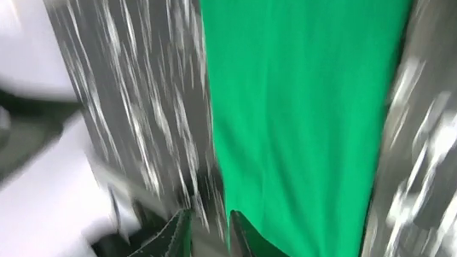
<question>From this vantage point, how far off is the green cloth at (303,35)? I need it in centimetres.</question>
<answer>roughly 26.3 cm</answer>
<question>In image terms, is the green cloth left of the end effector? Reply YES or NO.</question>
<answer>NO</answer>
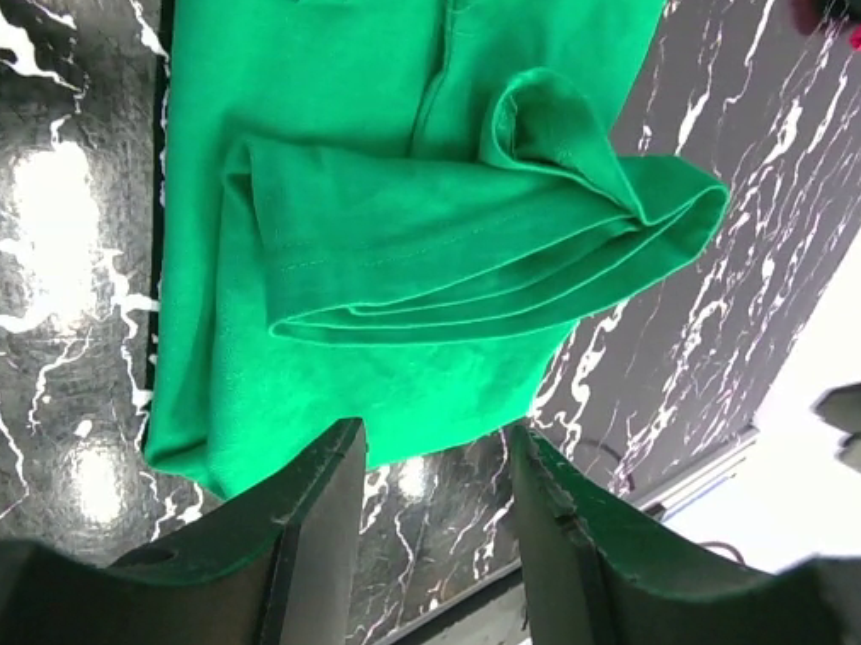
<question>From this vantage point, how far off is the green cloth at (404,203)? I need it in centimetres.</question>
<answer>roughly 21.7 cm</answer>
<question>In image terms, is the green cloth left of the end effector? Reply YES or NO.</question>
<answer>YES</answer>
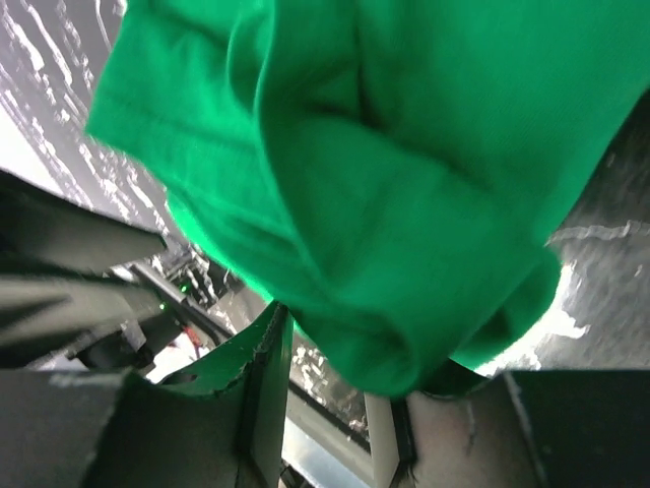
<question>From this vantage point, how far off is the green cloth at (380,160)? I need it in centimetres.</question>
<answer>roughly 9.8 cm</answer>
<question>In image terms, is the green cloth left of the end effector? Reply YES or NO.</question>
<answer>NO</answer>
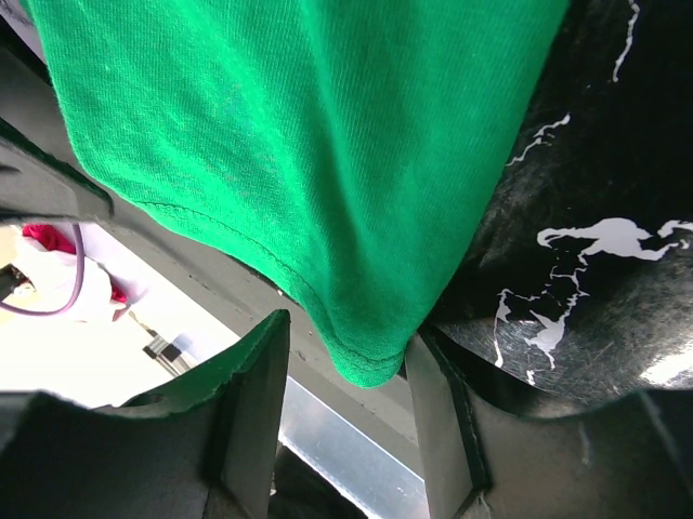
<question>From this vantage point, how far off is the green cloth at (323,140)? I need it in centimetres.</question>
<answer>roughly 9.3 cm</answer>
